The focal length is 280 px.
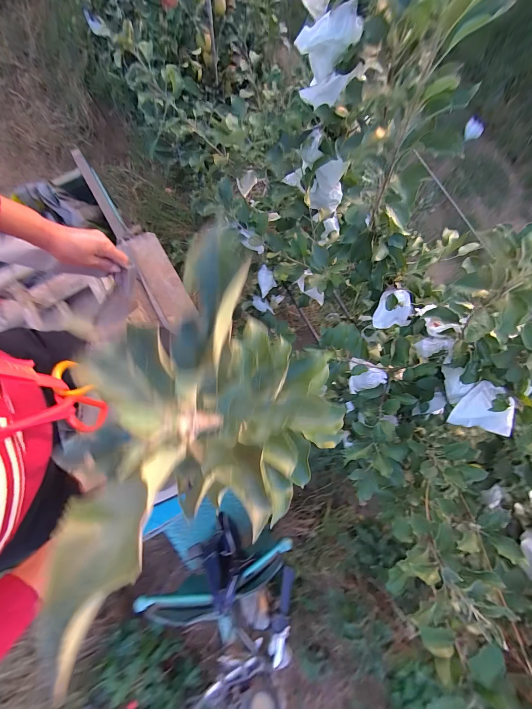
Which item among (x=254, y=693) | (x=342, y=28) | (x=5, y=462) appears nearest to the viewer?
(x=5, y=462)

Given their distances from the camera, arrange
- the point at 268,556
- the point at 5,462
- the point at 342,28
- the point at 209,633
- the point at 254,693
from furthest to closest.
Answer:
the point at 209,633
the point at 268,556
the point at 254,693
the point at 342,28
the point at 5,462

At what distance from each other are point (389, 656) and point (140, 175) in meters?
3.323

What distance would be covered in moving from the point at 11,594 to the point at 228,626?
1.091 meters

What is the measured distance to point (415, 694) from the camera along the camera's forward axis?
140.8cm

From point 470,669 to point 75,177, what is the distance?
6.526ft

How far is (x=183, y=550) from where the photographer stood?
4.959 feet

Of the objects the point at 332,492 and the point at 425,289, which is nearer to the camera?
the point at 425,289

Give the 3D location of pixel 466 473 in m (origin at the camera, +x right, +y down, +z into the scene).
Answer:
(0.467, 0.276, 0.657)

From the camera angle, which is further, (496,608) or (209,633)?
(209,633)

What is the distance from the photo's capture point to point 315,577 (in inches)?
62.82

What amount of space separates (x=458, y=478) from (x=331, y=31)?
3.472ft

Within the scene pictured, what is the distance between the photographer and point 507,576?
702mm

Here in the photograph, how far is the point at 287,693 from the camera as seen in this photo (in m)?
1.563

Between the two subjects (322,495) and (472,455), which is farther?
(322,495)

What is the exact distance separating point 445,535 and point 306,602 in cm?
139.9

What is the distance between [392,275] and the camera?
80.8 centimetres

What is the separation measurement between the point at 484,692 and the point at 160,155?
6.411ft

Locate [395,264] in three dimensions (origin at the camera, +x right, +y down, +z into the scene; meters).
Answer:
(0.361, -0.251, 0.788)

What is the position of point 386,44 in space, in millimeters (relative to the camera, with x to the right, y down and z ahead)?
(186, -476, 434)

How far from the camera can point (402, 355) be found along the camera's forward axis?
2.618ft

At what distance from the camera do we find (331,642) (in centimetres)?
154.9

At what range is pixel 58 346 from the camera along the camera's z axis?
18.96 inches
